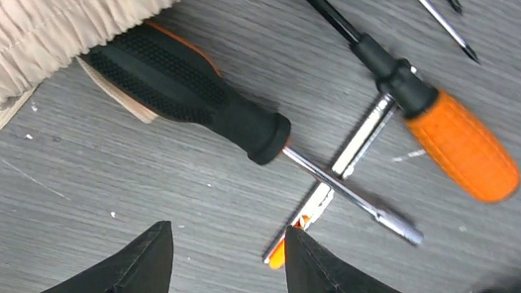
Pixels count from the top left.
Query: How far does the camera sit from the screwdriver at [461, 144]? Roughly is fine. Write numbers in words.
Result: One hundred sixty-nine millimetres
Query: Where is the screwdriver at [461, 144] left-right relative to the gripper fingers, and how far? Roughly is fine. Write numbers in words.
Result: Right by one hundred two millimetres
